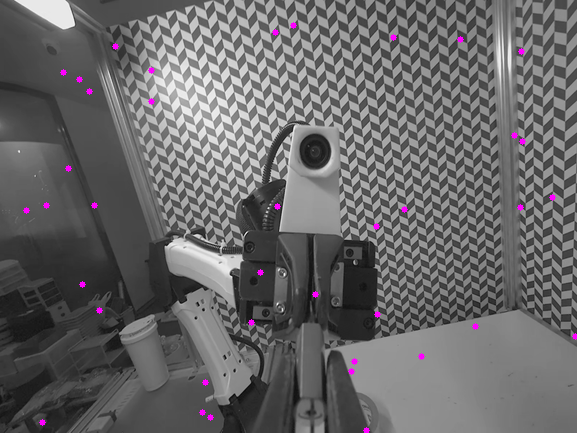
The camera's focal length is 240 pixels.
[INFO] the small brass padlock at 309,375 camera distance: 7 cm.
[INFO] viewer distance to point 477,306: 71 cm.
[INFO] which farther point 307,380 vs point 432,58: Point 432,58.
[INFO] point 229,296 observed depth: 33 cm.
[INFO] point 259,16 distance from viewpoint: 64 cm.
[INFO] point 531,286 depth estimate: 63 cm.
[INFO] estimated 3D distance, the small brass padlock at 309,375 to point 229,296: 28 cm.
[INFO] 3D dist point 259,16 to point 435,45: 45 cm.
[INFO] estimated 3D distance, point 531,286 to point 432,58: 66 cm.
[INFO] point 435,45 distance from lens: 61 cm.
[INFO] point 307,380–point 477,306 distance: 90 cm.
